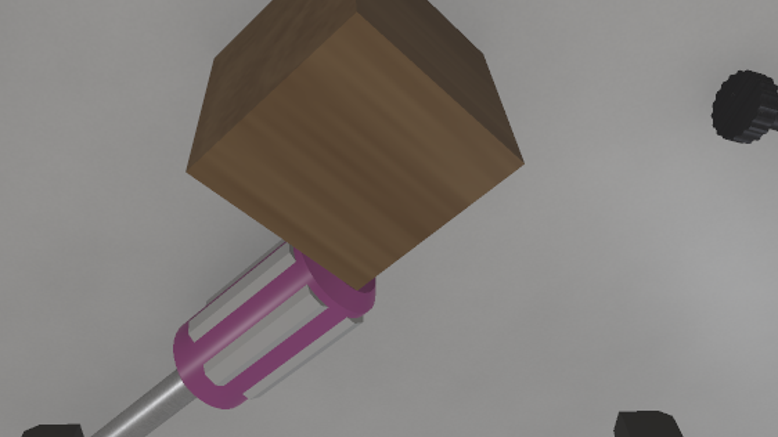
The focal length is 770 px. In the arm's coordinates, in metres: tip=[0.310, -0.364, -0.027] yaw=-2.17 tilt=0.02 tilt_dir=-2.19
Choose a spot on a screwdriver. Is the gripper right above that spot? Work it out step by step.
Screwdriver: pixel (244, 343)
Going straight down, the gripper lands at: (345, 247)
Offset right in the image: about -0.021 m
Offset up in the image: about -0.039 m
Image right, in the arm's axes = (cos(yaw), sin(yaw)) = (cos(-2.17), sin(-2.17)) = (-0.564, -0.826)
Image up, in the arm's axes = (-sin(yaw), cos(yaw)) = (0.826, -0.564)
Move = offset right * image right + offset up * image up = -0.021 * (-0.564, -0.826) + (-0.039) * (0.826, -0.564) = (-0.020, 0.039) m
New position = tip + move = (0.310, -0.364) + (-0.020, 0.039) = (0.290, -0.325) m
Length of the move = sqrt((-0.020)^2 + 0.039^2) = 0.044 m
Lined up (within 0.02 m)? 0.044 >= 0.02, so no
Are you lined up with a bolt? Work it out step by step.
Bolt: pixel (756, 109)
Going straight down, the gripper lands at: (345, 247)
Offset right in the image: about 0.080 m
Offset up in the image: about 0.010 m
Image right, in the arm's axes = (cos(yaw), sin(yaw)) = (cos(-2.17), sin(-2.17)) = (-0.564, -0.826)
Image up, in the arm's axes = (-sin(yaw), cos(yaw)) = (0.826, -0.564)
Move = offset right * image right + offset up * image up = 0.080 * (-0.564, -0.826) + 0.010 * (0.826, -0.564) = (-0.037, -0.072) m
New position = tip + move = (0.310, -0.364) + (-0.037, -0.072) = (0.273, -0.436) m
Length of the move = sqrt((-0.037)^2 + (-0.072)^2) = 0.081 m
Lined up (within 0.02 m)? 0.081 >= 0.02, so no
